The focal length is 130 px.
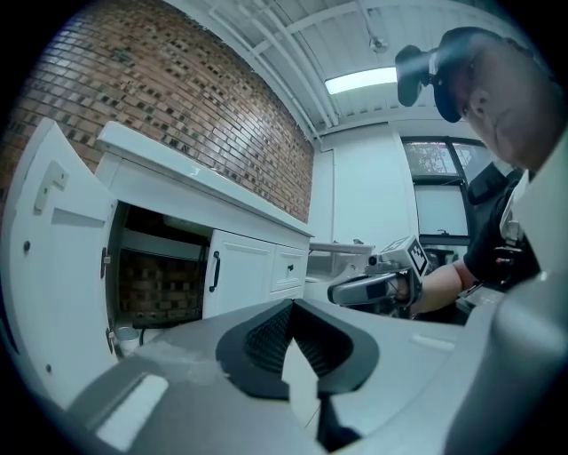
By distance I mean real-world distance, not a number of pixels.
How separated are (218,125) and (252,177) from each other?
47.7cm

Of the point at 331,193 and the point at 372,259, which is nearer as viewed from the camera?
the point at 372,259

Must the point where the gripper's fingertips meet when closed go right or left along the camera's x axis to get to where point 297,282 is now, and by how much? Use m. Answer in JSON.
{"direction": "right", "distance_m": 0.063}

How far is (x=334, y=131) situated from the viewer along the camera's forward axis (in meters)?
2.317

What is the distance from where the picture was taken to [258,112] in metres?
1.083

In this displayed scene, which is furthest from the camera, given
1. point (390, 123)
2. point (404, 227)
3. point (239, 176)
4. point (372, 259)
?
point (390, 123)

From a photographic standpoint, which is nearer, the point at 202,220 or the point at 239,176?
the point at 202,220

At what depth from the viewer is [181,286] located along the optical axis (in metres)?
0.577

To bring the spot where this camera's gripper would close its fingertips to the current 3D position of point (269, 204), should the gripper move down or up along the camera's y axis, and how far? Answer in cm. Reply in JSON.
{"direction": "up", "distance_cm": 15.3}

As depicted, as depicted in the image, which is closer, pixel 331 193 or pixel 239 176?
pixel 239 176

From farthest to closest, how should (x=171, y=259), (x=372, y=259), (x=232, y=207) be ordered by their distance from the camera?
(x=171, y=259)
(x=232, y=207)
(x=372, y=259)

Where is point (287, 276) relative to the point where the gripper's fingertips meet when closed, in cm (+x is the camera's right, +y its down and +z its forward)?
(0.0, 21.4, 60.9)

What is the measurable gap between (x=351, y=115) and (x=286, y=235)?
299.2cm

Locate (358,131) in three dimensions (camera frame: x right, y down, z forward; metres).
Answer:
(1.423, -1.923, 2.099)

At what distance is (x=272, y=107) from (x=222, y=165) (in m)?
1.145

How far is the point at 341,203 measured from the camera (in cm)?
195.1

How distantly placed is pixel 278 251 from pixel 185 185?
479 mm

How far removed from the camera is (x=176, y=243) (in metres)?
0.561

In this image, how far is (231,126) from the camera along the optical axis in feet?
2.767

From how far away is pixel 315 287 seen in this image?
3.267ft

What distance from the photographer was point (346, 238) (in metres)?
1.783

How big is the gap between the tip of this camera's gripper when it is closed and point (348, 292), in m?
0.106

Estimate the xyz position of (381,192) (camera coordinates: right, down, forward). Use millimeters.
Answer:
(1390, -535, 1695)

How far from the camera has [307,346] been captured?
78 millimetres

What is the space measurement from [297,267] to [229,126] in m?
1.138

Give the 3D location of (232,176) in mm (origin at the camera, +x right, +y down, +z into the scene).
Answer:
(-392, -383, 904)

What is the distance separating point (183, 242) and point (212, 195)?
1.376 feet
